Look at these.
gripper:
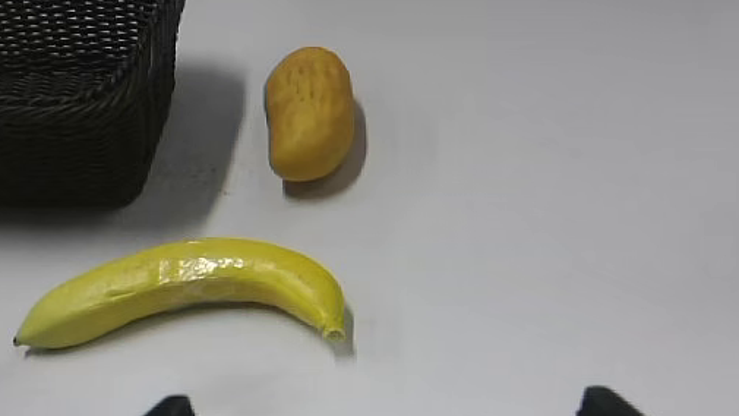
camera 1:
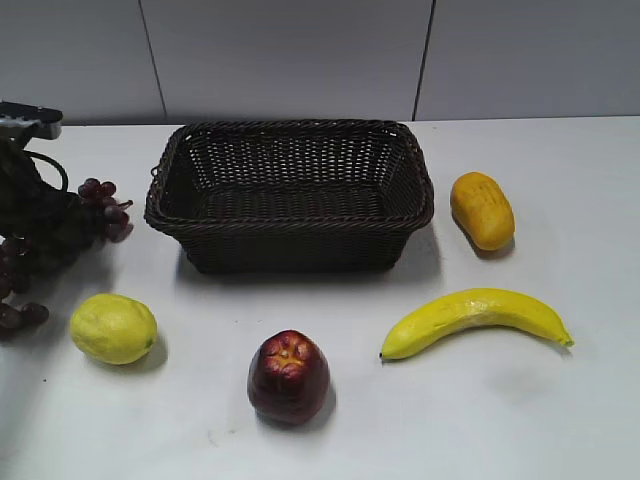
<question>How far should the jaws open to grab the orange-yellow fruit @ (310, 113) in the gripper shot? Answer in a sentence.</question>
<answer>That'd be about 61 mm.</answer>
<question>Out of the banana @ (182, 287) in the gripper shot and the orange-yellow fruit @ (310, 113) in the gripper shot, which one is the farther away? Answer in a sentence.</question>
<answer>My answer is the orange-yellow fruit.</answer>
